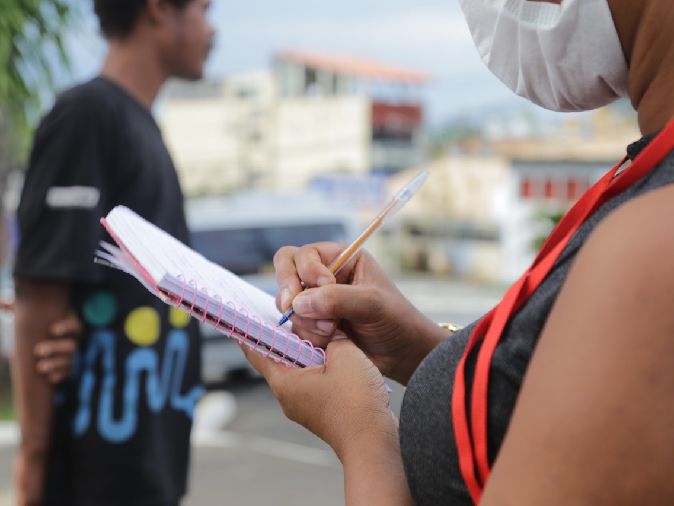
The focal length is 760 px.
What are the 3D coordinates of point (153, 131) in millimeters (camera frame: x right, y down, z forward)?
(-507, -335, 2113)

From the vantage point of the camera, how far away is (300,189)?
32.9 meters

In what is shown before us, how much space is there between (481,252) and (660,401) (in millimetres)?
29423

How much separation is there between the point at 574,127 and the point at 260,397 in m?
18.1

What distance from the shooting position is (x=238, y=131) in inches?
1372

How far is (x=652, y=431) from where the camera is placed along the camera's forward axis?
643 millimetres

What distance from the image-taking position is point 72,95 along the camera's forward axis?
1.97 meters

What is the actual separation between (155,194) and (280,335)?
1.04 metres

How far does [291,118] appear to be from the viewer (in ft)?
111

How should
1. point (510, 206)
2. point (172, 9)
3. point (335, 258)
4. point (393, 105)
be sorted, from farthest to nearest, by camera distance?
point (393, 105) > point (510, 206) > point (172, 9) > point (335, 258)

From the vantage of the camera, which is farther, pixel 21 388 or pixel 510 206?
pixel 510 206

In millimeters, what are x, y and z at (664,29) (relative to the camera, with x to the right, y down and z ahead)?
(346, -236, 804)

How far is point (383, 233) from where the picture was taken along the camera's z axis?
31339 millimetres

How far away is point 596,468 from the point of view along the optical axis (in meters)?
0.66

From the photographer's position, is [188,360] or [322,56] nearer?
[188,360]

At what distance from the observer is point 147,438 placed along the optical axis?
195cm

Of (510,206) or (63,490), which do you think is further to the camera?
(510,206)

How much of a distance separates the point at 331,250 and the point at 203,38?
1295mm

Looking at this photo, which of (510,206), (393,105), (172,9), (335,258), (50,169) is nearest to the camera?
(335,258)

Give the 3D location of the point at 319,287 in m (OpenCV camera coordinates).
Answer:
(-0.03, 0.05, 1.15)

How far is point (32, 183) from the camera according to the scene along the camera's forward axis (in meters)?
1.93

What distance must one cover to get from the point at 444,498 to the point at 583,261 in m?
0.34

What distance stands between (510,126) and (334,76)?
930cm
